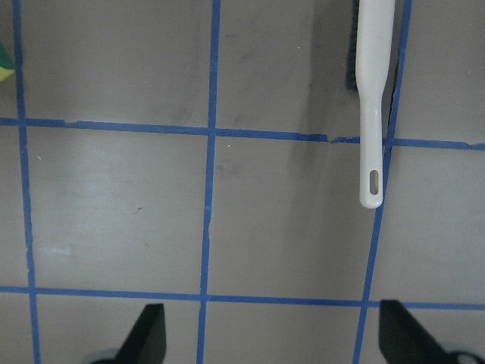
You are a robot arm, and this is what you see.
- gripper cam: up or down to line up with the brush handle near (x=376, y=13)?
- up
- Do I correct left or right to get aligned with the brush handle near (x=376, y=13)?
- right
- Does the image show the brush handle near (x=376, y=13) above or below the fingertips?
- above
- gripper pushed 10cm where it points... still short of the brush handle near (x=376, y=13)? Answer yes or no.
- yes
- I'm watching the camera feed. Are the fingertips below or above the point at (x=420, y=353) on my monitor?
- above
